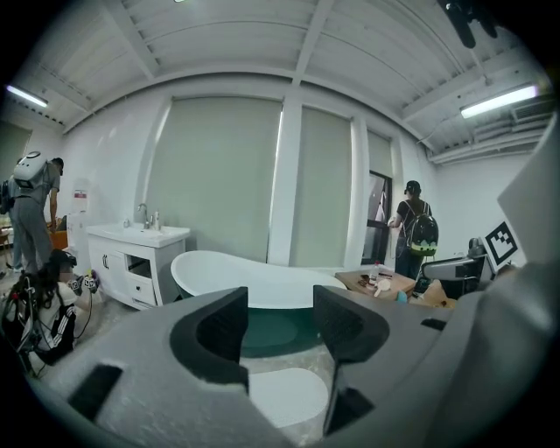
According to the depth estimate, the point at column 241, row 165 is 134cm from the camera.
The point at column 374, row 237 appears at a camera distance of 196cm.
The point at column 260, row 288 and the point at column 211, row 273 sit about 47cm from each other.
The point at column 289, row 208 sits 133cm from the camera.
